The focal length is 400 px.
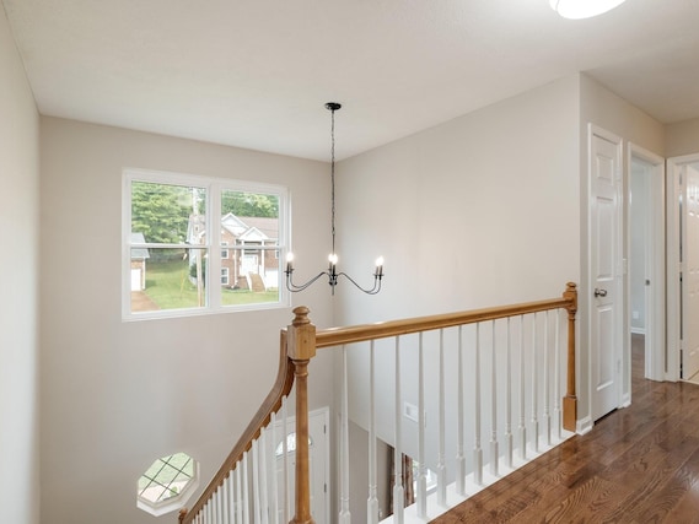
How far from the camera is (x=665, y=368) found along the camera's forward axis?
359 centimetres

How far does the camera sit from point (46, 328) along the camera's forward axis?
3388 mm

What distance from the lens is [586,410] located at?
8.68 ft

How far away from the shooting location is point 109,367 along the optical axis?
3.67 m

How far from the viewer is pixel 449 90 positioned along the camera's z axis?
2.88 metres

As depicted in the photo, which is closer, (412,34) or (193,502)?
(412,34)

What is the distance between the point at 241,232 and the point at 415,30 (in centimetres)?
301

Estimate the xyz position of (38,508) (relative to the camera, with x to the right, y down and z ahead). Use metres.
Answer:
(-2.54, 2.02, 3.30)

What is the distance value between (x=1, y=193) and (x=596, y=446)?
3613 mm

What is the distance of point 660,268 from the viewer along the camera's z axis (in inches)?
139

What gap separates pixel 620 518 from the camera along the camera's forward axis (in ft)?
5.78

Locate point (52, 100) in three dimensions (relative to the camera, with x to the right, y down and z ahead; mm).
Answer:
(-2279, -1244, 3085)

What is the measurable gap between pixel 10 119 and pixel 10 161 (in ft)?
0.74

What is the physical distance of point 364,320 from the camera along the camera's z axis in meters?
4.67

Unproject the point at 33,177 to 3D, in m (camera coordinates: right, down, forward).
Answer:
(-2.36, -0.63, 3.02)

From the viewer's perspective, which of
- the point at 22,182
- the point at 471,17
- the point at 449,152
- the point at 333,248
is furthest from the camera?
the point at 333,248

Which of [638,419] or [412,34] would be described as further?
[638,419]

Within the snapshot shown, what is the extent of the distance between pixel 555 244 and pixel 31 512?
4.18 meters

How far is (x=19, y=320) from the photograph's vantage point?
249cm

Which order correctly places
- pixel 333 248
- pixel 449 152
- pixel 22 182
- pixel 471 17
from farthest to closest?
pixel 333 248
pixel 449 152
pixel 22 182
pixel 471 17

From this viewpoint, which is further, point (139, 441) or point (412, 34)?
point (139, 441)

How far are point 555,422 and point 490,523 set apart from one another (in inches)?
41.1

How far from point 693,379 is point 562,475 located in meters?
2.49
